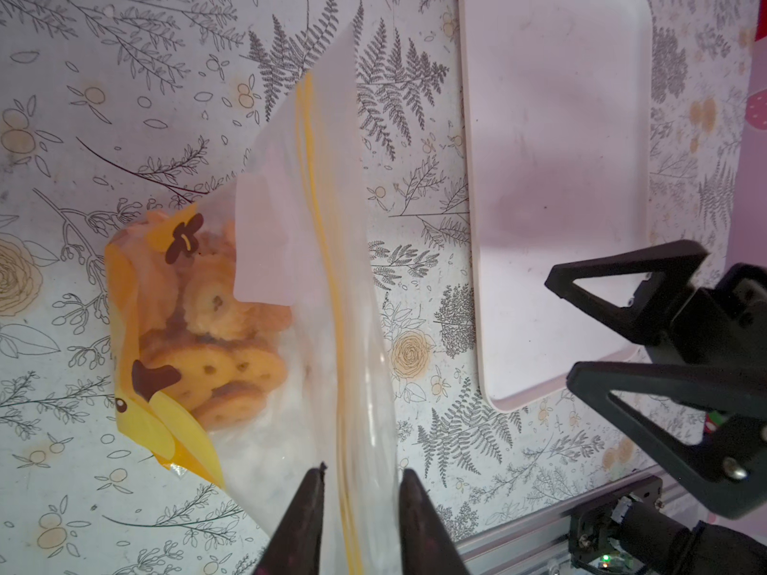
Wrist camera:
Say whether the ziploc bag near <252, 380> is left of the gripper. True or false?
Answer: true
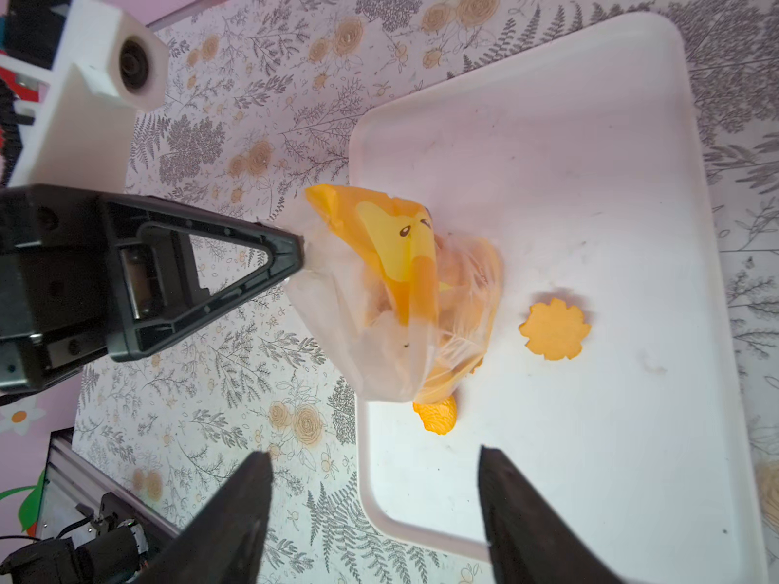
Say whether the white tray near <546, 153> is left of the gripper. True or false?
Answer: false
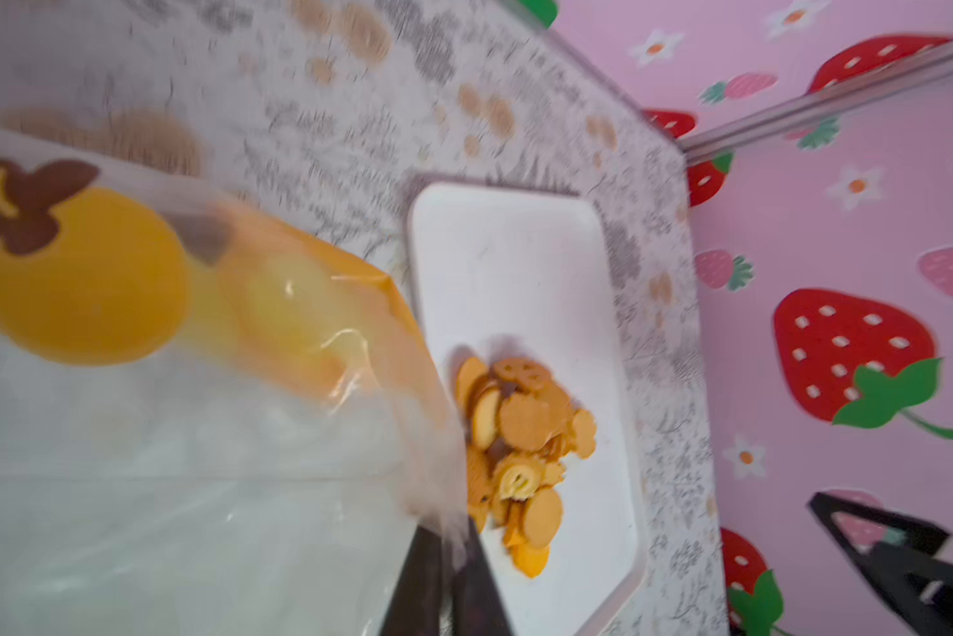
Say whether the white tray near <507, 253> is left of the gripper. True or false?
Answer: false
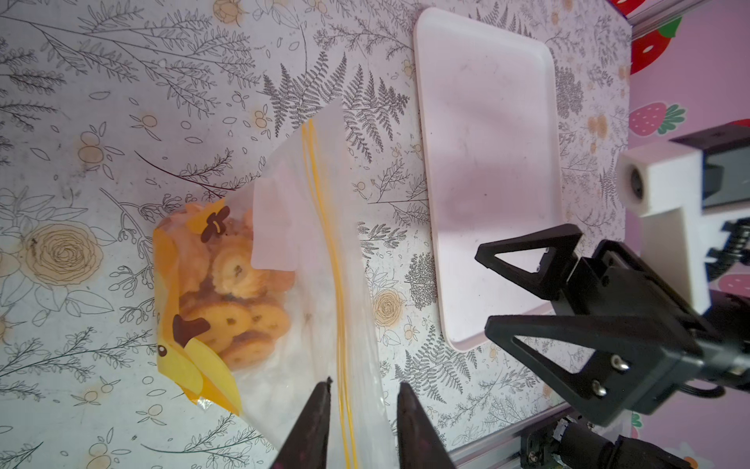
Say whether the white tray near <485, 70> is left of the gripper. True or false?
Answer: false
